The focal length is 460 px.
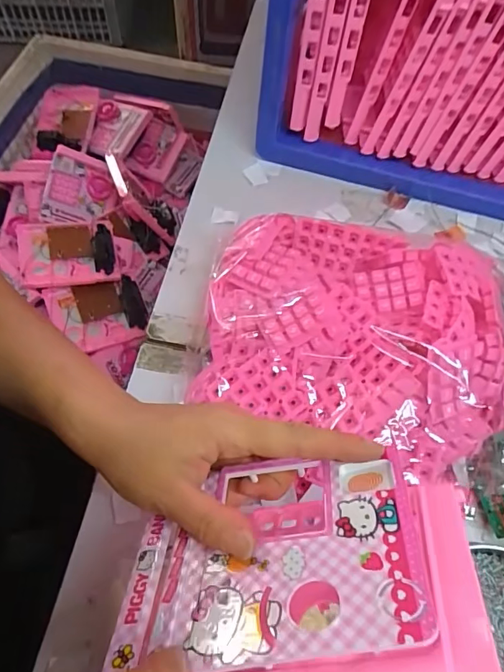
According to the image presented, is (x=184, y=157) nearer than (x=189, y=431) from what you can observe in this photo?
No

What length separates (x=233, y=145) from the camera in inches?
22.89

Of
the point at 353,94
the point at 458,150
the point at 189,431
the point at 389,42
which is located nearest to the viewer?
the point at 189,431

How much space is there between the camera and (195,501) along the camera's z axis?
0.739 ft

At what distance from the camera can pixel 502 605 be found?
332 mm

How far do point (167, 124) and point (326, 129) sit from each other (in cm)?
66.5

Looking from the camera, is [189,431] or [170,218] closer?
[189,431]

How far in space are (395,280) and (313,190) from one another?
0.193m

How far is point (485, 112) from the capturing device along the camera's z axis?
47.9 cm

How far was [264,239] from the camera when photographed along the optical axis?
0.414 metres

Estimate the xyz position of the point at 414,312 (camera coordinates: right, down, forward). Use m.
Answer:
(0.133, -0.018, 0.391)

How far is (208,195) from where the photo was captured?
0.526m

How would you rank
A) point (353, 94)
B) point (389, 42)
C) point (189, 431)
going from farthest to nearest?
point (353, 94)
point (389, 42)
point (189, 431)

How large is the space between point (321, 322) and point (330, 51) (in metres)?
0.272

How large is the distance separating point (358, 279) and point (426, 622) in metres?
0.294

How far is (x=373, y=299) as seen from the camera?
15.90 inches

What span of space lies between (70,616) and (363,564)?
248 millimetres

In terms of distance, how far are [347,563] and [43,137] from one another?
1114mm

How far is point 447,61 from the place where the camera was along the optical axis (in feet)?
1.482

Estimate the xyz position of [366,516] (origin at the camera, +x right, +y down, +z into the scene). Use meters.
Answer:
(0.053, 0.084, 0.209)

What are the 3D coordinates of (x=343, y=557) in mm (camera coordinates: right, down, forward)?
(40, 97, 195)

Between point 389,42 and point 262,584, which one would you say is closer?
point 262,584

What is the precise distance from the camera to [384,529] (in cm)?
20.1
